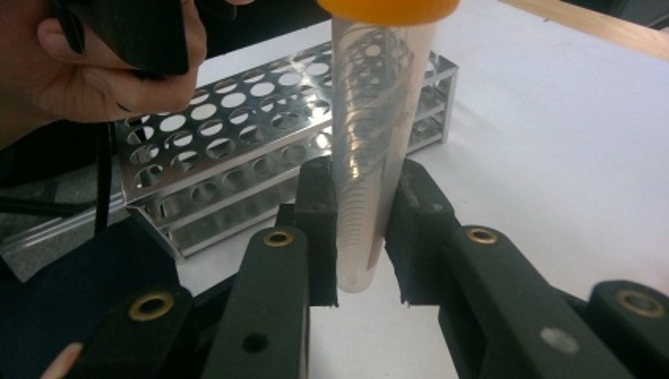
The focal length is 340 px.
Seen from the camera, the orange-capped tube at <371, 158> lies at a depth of 7.5 centimeters.
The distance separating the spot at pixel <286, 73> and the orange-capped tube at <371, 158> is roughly 22.2 centimeters.
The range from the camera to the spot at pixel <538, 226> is 23.7 centimeters.
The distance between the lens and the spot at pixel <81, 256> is 30.8 centimeters.
